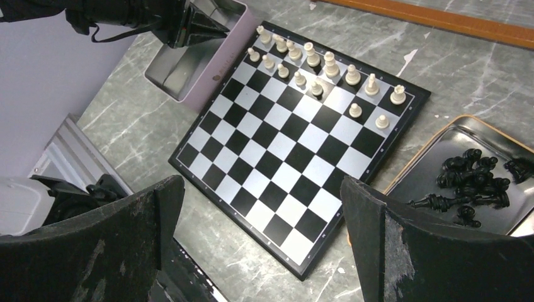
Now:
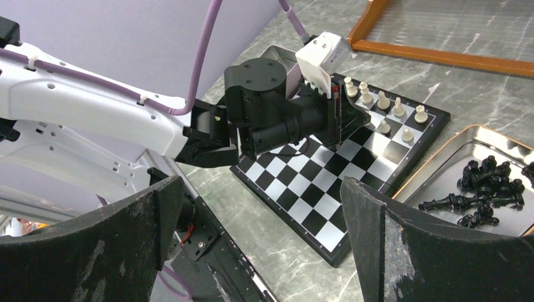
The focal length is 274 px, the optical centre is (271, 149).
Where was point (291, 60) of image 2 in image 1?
[232, 9]
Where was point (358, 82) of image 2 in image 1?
[320, 46]
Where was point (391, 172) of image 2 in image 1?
[365, 167]
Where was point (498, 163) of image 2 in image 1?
[483, 157]
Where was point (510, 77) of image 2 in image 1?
[497, 44]
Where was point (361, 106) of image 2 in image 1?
[325, 80]
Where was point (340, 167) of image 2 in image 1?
[304, 161]
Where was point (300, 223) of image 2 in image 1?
[261, 231]
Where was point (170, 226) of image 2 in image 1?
on the gripper
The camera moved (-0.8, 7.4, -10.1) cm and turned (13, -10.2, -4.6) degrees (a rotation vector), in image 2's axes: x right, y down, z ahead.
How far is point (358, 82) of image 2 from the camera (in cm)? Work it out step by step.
In image 1: (320, 46)
Lens distortion: small
Corrected for the turn = (320, 46) rotated by (-13, 10.2, 4.6) degrees = (374, 115)
Disparity in y = 115 - 82 = 33 px
Pixels from centre = 115 - 149 = -34 px
Depth = (focal length · move down - pixels from centre · move ahead) / disparity = (274 · 7.4 - (-34) · (-10.1)) / 33 = (2027.6 - 343.4) / 33 = 1684.2 / 33 = 51.0 cm
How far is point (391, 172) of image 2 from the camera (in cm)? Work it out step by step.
In image 1: (365, 167)
Lens distortion: small
Corrected for the turn = (365, 167) rotated by (-13, 10.2, 4.6) degrees = (425, 247)
Disparity in y = 247 - 172 = 75 px
Pixels from centre = 247 - 149 = 98 px
Depth = (focal length · move down - pixels from centre · move ahead) / disparity = (274 · 7.4 - 98 · (-10.1)) / 75 = (2027.6 - (-989.8)) / 75 = 3017.4 / 75 = 40.2 cm
